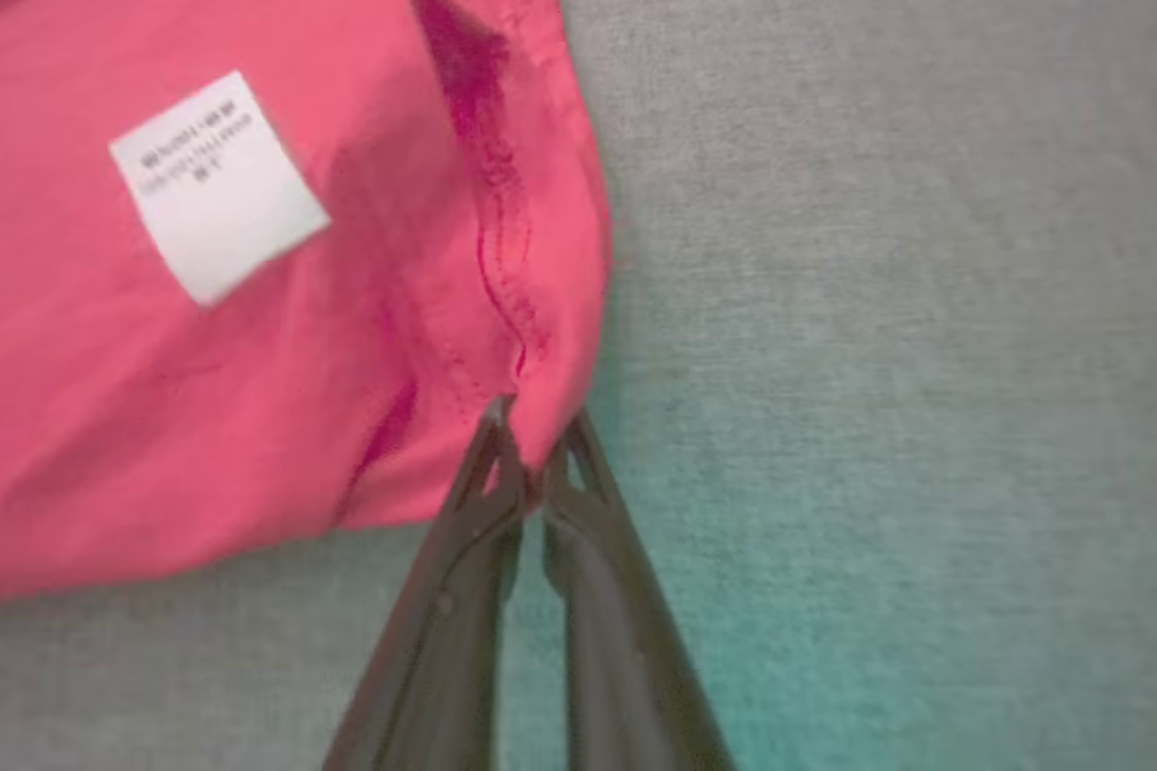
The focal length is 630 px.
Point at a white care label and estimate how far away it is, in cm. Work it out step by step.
Position in the image: (227, 204)
Edge pixels: (167, 109), (262, 265)
Size in pixels = √((262 - 167)² + (265 - 109)²) = 183 px
Physical size ≈ 3.0 cm
Depth = focal length × physical size / size in pixels = 630 × 3.0 / 183 = 10.3 cm
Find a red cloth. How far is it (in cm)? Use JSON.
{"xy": [7, 428], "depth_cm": 14.2}
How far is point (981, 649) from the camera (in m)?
0.109
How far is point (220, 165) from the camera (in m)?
0.102
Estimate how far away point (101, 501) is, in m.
0.128
